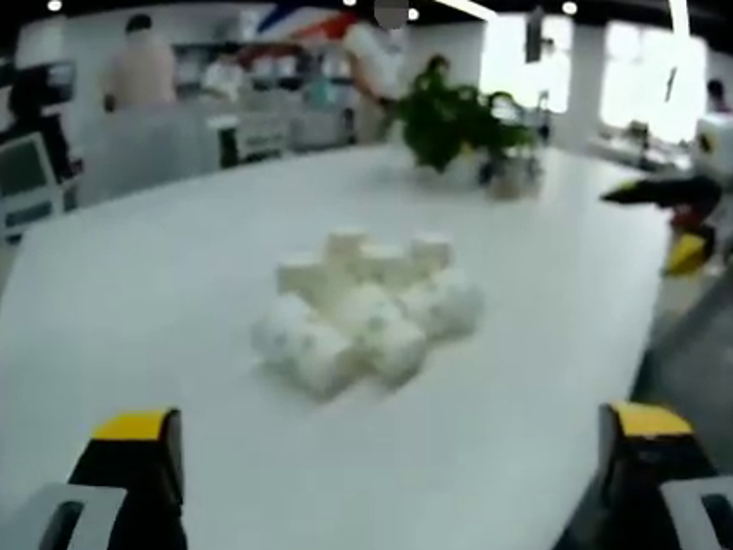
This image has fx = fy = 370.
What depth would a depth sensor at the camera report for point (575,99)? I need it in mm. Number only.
4241
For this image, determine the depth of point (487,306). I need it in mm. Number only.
458
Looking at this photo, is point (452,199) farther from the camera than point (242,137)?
No.
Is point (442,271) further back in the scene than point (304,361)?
Yes.
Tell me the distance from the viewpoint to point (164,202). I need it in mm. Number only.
837
